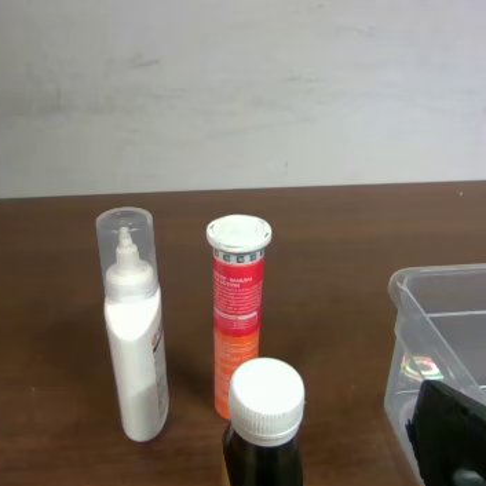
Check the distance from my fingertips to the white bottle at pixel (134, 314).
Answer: Approximately 0.150m
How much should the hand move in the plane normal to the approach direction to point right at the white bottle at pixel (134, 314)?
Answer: 0.035m left, 0.066m down
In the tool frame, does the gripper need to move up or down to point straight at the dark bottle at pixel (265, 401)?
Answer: Down
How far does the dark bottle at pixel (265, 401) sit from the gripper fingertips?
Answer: Approximately 0.084m
